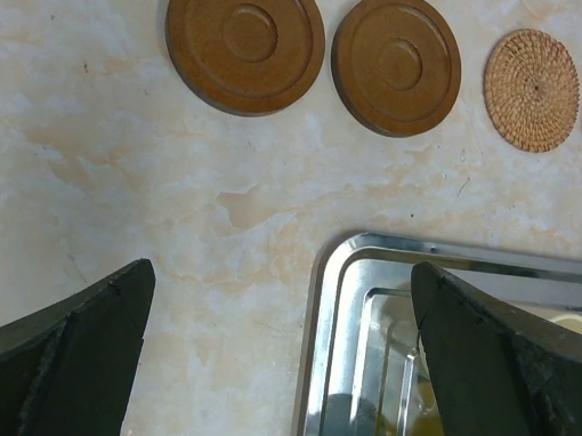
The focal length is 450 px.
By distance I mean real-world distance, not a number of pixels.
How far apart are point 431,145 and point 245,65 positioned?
0.162m

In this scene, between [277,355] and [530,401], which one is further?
[277,355]

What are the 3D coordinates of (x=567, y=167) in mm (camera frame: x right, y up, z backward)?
(253, 46, -410)

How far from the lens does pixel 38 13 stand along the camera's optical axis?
26.3 cm

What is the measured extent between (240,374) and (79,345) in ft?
0.739

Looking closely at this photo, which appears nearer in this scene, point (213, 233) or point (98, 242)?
point (98, 242)

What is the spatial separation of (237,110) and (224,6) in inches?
2.73

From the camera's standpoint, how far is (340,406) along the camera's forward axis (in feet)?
1.078

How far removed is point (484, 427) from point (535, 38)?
1.302 ft

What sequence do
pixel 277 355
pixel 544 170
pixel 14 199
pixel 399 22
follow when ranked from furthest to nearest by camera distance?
pixel 544 170, pixel 399 22, pixel 277 355, pixel 14 199

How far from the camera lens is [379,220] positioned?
343 mm

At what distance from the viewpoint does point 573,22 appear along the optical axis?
1.354 ft

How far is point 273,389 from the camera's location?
1.032 ft

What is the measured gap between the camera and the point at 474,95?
0.374m

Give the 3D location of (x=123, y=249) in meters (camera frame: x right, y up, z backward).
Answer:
(-0.106, -0.020, -0.280)

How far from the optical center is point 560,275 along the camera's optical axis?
401 millimetres

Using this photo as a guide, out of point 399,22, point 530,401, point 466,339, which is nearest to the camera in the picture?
point 530,401

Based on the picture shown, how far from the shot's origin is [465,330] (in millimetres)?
106

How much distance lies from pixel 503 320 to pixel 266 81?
0.806 feet

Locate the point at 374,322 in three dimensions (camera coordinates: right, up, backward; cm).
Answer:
(6.4, -7.9, -34.1)

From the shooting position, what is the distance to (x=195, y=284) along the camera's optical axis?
0.296 metres

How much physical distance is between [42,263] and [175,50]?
15.5 centimetres

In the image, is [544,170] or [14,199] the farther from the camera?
[544,170]
